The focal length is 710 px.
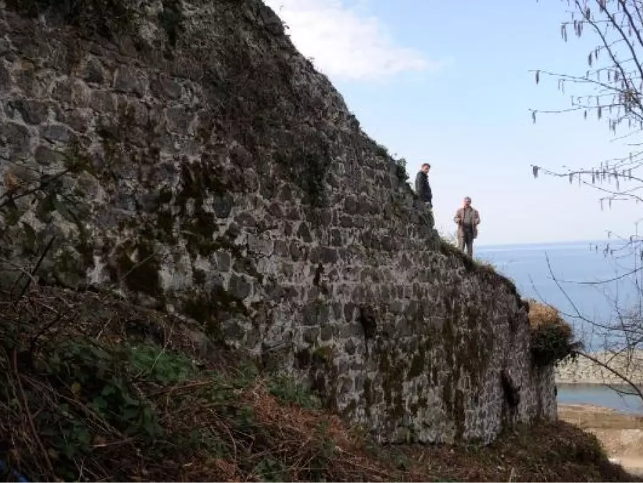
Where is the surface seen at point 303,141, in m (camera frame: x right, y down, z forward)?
(-0.19, -1.03, 7.25)

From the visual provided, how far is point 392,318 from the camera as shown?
8.68m

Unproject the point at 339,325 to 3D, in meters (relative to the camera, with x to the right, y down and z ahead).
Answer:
(0.20, 0.91, 7.66)

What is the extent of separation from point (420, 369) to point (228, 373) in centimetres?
439

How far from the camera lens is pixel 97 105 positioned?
528 cm

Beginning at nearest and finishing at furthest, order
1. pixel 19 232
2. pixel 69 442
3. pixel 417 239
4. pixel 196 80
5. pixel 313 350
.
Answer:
pixel 69 442
pixel 19 232
pixel 196 80
pixel 313 350
pixel 417 239

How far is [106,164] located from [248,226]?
1.59m

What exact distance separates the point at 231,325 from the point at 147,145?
170 centimetres

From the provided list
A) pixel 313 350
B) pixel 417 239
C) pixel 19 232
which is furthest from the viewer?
pixel 417 239

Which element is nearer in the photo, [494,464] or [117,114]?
[117,114]

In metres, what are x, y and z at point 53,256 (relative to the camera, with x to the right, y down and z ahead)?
(-1.84, 0.10, 4.87)

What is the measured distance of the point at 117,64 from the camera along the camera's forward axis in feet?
17.9

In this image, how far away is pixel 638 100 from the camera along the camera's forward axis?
7235mm

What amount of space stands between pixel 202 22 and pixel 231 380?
3120 mm

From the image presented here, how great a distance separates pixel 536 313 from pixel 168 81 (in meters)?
12.1

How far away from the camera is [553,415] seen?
1664 centimetres

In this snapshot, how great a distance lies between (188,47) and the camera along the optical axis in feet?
19.7

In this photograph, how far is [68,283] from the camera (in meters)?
4.93

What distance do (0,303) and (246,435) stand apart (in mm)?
1550

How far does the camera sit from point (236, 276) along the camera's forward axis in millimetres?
6319

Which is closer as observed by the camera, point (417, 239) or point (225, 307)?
point (225, 307)

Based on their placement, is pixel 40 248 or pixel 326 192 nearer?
pixel 40 248

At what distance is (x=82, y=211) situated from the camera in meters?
2.86
